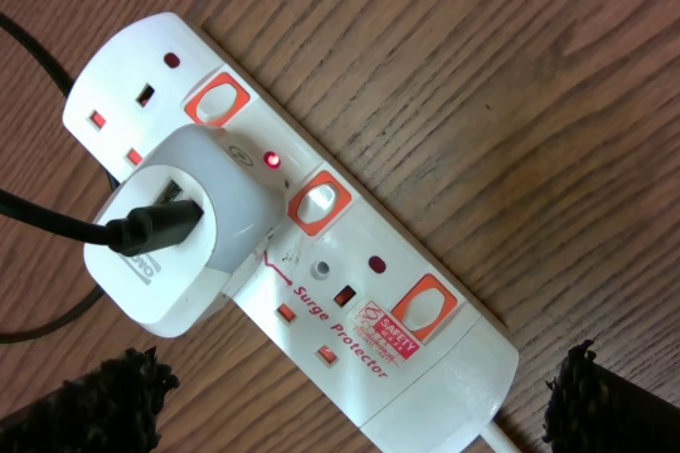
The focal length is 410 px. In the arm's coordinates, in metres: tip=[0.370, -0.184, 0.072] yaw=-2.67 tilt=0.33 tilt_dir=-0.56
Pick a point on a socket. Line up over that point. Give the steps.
Socket: at (377, 320)
Going straight down, the gripper lands at: (387, 298)
Error right in the picture ~ -0.004 m
Error up in the picture ~ -0.008 m
Picture right, in the arm's axes = (cos(yaw), sin(yaw)) = (cos(-2.67), sin(-2.67)) = (-0.891, -0.454)
Picture up, in the arm's axes = (-sin(yaw), cos(yaw)) = (0.454, -0.891)
Move = error right * picture right + error up * picture up = -0.004 * (-0.891, -0.454) + (-0.008) * (0.454, -0.891) = (0.000, 0.009) m
New position = tip + move = (0.370, -0.184) + (0.000, 0.009) = (0.370, -0.175) m
Length of the move = sqrt(0.000**2 + 0.009**2) = 0.009 m
Lined up before the move (within 0.02 m)? 0.009 < 0.02, so yes
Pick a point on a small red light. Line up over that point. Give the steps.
Small red light: at (271, 160)
Going straight down, the gripper lands at: (387, 298)
Error right in the picture ~ -0.044 m
Error up in the picture ~ 0.050 m
Picture right, in the arm's axes = (cos(yaw), sin(yaw)) = (cos(-2.67), sin(-2.67)) = (-0.891, -0.454)
Picture up, in the arm's axes = (-sin(yaw), cos(yaw)) = (0.454, -0.891)
Move = error right * picture right + error up * picture up = -0.044 * (-0.891, -0.454) + 0.050 * (0.454, -0.891) = (0.062, -0.025) m
New position = tip + move = (0.370, -0.184) + (0.062, -0.025) = (0.432, -0.209) m
Length of the move = sqrt(0.062**2 + (-0.025)**2) = 0.067 m
Lined up before the move (within 0.02 m)? 0.067 >= 0.02, so no
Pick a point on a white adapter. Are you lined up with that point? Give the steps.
White adapter: at (183, 246)
Going straight down, the gripper lands at: (387, 298)
Error right in the picture ~ -0.060 m
Error up in the picture ~ 0.024 m
Picture right, in the arm's axes = (cos(yaw), sin(yaw)) = (cos(-2.67), sin(-2.67)) = (-0.891, -0.454)
Picture up, in the arm's axes = (-sin(yaw), cos(yaw)) = (0.454, -0.891)
Move = error right * picture right + error up * picture up = -0.060 * (-0.891, -0.454) + 0.024 * (0.454, -0.891) = (0.064, 0.006) m
New position = tip + move = (0.370, -0.184) + (0.064, 0.006) = (0.434, -0.178) m
Length of the move = sqrt(0.064**2 + 0.006**2) = 0.064 m
Lined up (within 0.02 m)? 0.064 >= 0.02, so no
